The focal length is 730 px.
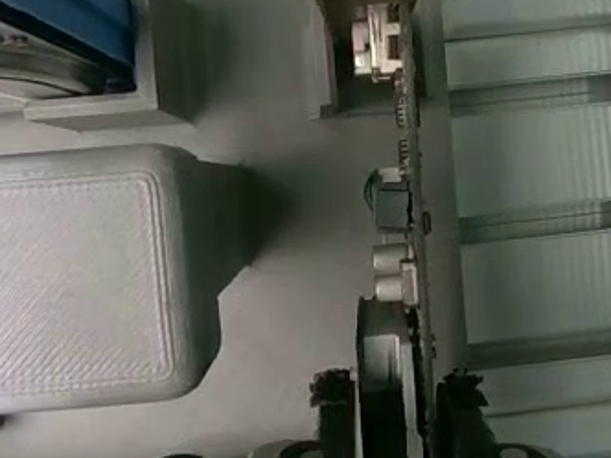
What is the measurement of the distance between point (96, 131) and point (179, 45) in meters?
0.037

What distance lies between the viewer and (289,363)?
224 mm

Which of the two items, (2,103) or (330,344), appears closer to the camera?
(2,103)

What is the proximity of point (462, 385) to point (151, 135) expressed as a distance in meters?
0.122

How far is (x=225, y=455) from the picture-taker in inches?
8.92

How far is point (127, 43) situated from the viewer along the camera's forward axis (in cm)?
17.6

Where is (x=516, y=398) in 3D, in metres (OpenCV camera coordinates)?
(0.067, 0.053, 0.228)

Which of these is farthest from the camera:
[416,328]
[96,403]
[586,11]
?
[586,11]

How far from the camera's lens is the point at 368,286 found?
0.221 meters

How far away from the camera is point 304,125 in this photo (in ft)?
0.715

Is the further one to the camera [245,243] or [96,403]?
[245,243]

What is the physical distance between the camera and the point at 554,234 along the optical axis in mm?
223

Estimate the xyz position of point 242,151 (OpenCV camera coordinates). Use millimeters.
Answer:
(-19, -23, 220)

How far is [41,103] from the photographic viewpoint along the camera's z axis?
0.179 m

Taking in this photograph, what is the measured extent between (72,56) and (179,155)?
79 millimetres

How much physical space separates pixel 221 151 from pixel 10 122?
0.063 meters

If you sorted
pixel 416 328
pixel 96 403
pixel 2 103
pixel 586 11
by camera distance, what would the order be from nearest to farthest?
pixel 96 403
pixel 416 328
pixel 2 103
pixel 586 11

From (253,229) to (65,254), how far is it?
14.2cm

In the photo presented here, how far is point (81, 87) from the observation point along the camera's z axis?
0.571ft

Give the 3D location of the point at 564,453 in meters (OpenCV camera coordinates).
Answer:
(0.082, 0.071, 0.228)

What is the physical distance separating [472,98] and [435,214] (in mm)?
38

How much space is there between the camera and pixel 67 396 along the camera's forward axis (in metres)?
0.082

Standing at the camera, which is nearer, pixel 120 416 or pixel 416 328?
pixel 416 328
